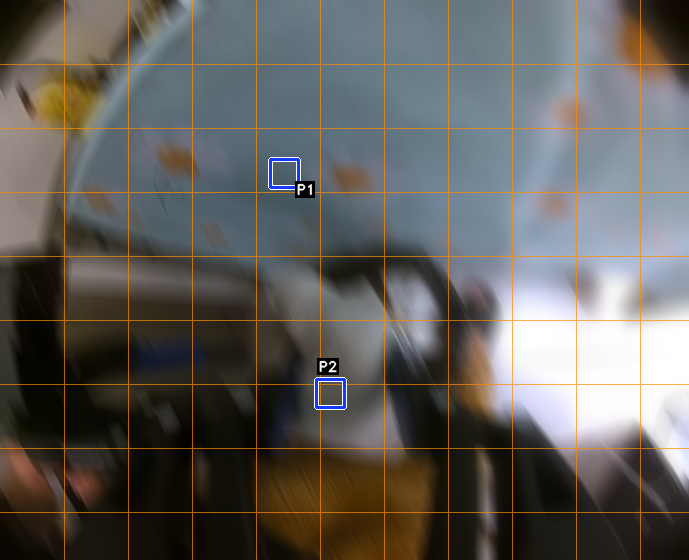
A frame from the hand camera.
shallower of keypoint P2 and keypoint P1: keypoint P2
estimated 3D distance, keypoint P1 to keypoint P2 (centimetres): 11.2
